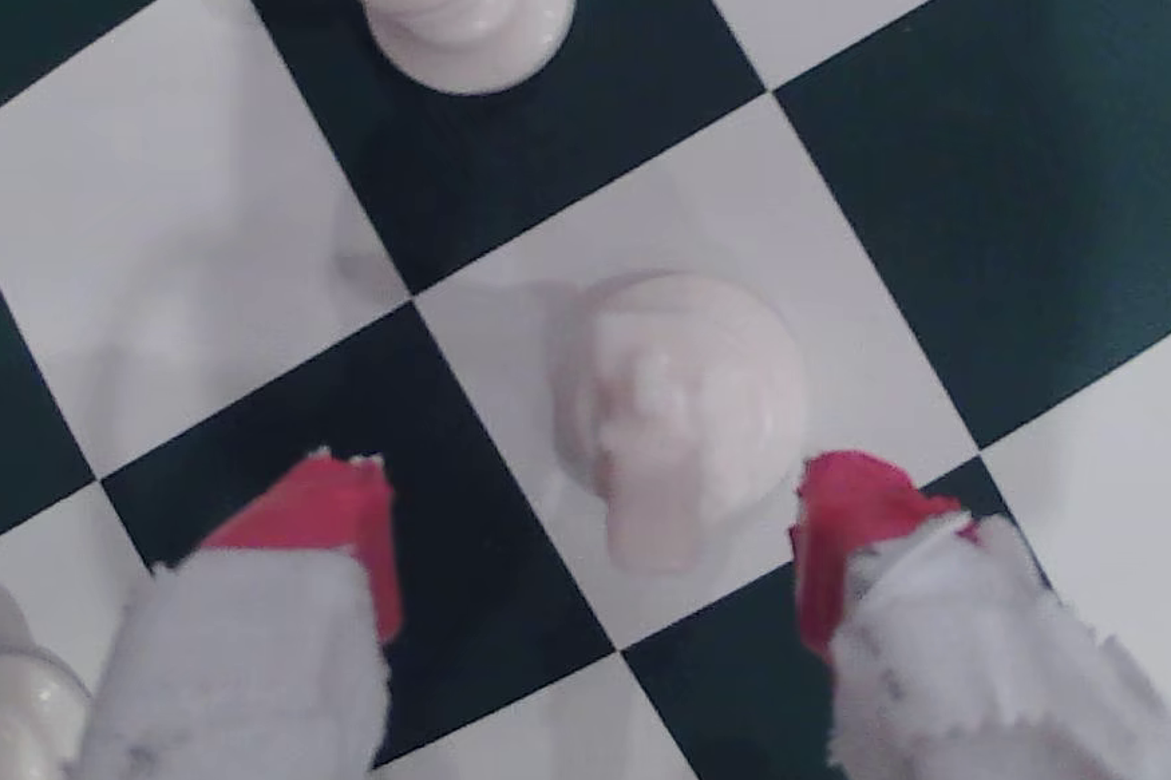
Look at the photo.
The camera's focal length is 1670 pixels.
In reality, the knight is 2.1 cm wide.
